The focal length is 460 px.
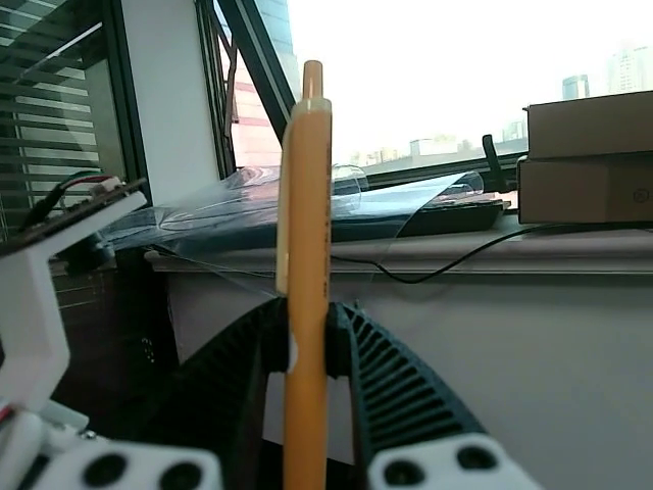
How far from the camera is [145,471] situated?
7.2 centimetres

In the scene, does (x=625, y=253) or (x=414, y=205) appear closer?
(x=625, y=253)

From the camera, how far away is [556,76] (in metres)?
0.698

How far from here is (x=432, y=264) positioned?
1.347 ft

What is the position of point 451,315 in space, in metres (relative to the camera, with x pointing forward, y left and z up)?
(0.424, -0.116, -0.070)

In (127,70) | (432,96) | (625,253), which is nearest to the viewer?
(625,253)

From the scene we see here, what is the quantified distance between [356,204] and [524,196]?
0.196 m

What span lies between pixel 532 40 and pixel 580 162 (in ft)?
1.491

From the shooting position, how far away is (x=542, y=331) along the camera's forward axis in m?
0.386

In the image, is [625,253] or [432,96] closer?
[625,253]

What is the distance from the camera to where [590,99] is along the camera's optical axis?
0.328m

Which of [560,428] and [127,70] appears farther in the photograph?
[127,70]

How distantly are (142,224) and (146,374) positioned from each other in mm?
209

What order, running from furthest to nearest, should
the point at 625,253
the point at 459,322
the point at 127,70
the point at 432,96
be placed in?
the point at 432,96 > the point at 127,70 > the point at 459,322 > the point at 625,253

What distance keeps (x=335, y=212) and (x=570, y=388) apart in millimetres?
269

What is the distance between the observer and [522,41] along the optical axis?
0.708 m

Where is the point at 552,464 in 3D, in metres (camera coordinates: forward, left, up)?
(0.402, -0.198, -0.196)

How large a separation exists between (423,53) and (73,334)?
67.0 centimetres

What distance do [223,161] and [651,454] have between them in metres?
0.625

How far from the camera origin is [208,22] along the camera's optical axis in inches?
27.47

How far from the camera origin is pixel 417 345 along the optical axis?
44.8cm

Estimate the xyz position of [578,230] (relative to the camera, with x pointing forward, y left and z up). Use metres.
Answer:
(0.361, -0.197, 0.007)

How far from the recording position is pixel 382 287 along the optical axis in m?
0.454
